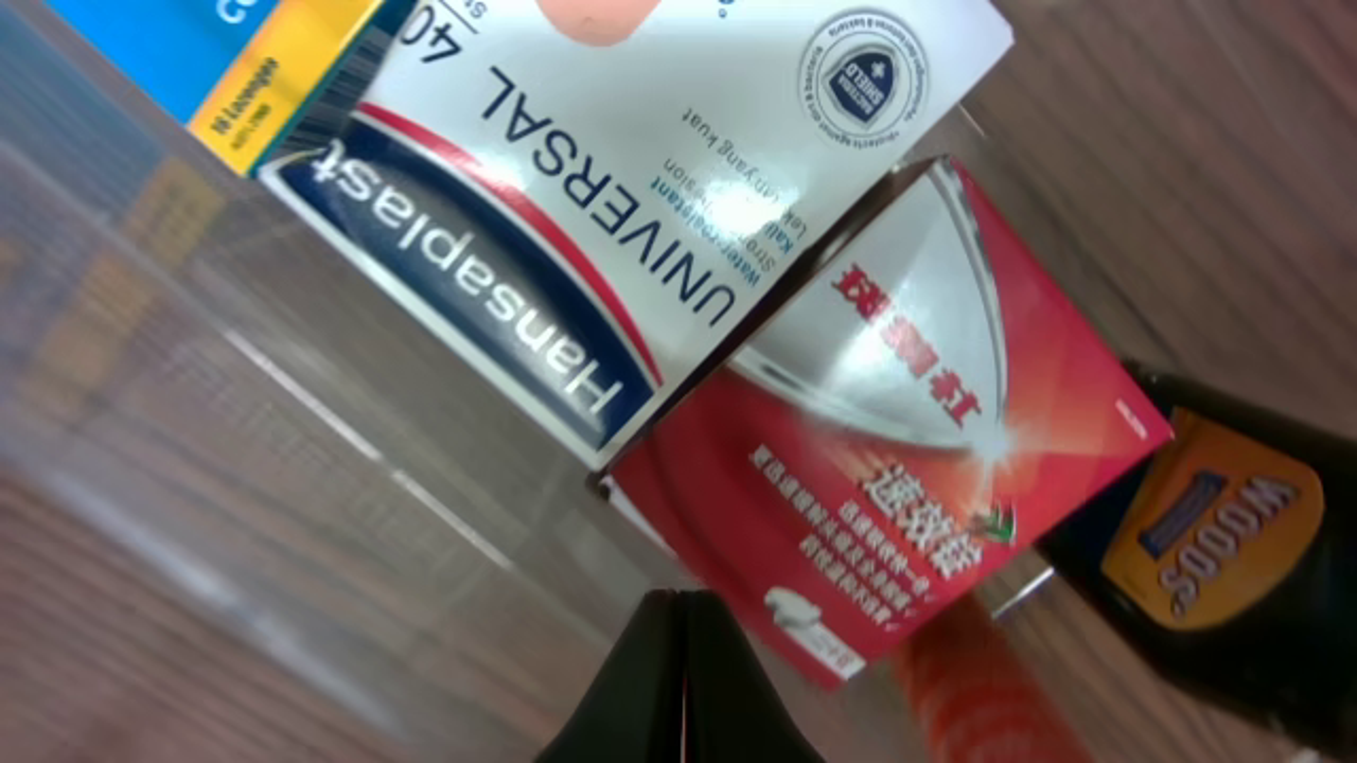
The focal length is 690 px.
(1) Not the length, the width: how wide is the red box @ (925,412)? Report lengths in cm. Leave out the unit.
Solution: 8.7
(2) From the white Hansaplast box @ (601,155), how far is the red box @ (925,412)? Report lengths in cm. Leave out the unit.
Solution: 7.5
